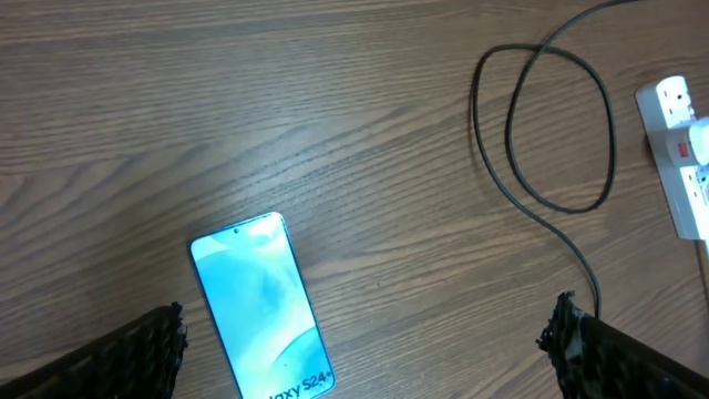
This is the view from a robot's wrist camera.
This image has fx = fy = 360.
the phone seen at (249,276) ahead of fingertips along the tool axis: 0.157 metres.
lateral gap from the fingertips to the phone: Left 0.083 metres.
